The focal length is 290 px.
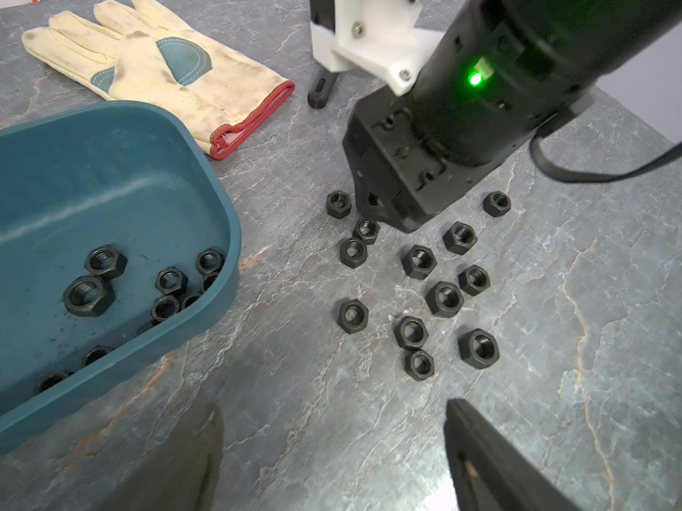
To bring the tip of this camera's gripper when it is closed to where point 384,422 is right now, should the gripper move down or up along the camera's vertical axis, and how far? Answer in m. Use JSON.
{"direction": "down", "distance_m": 0.056}

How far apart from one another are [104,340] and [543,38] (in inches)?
10.45

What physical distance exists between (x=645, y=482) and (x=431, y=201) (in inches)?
9.78

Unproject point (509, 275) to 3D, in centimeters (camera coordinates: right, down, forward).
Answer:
(14.8, 1.7, 26.0)

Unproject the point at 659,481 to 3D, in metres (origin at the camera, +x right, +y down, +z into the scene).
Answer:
(0.219, 0.146, 0.208)

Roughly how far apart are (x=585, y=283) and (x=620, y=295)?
0.106 ft

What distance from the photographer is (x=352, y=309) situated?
222 mm

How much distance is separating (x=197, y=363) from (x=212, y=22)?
1.257ft

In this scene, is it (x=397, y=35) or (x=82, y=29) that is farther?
(x=82, y=29)

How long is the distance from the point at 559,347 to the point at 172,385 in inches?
11.42

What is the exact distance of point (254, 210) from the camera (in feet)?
0.813

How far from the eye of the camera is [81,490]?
15.7cm

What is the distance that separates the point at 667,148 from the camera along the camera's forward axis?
0.373m

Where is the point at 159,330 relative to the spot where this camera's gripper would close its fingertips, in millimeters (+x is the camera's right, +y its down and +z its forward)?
(-84, -15, 40)

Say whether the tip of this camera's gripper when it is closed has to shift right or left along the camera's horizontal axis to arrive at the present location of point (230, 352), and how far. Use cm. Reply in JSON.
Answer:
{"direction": "left", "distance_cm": 7.4}

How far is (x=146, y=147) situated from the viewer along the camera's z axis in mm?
216

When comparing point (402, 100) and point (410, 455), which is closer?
point (402, 100)

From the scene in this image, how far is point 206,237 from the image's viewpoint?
0.745 feet

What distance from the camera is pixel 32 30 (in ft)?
0.887

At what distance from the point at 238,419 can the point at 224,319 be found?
6.3 cm

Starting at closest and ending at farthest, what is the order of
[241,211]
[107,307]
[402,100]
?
[402,100]
[107,307]
[241,211]

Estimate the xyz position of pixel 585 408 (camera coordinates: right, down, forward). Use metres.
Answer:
(0.181, 0.106, 0.221)

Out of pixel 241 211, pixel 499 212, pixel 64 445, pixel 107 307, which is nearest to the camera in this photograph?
pixel 64 445

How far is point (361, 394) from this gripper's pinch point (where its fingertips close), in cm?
11.4

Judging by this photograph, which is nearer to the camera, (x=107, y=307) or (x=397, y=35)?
(x=397, y=35)

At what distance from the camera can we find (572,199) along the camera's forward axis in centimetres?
31.2

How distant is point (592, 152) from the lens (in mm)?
350
